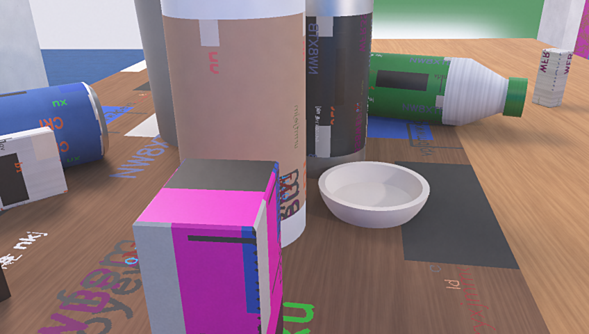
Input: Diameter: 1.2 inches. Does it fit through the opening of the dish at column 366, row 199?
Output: Yes
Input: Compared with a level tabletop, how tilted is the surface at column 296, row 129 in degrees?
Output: 90
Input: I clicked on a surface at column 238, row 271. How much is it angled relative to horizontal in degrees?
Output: 90
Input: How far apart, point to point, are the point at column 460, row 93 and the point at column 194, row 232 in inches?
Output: 11.3
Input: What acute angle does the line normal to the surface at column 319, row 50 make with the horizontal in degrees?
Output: 0
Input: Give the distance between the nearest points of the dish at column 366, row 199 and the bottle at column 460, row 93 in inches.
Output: 4.1
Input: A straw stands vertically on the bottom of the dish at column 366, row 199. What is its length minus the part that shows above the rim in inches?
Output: 0.4
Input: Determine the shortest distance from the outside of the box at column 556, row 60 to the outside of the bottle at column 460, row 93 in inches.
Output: 2.7
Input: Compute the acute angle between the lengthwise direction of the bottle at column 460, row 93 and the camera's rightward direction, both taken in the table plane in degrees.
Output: 23
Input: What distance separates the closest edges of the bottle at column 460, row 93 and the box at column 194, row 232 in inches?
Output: 9.4
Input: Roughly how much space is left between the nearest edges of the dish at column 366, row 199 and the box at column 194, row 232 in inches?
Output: 3.0
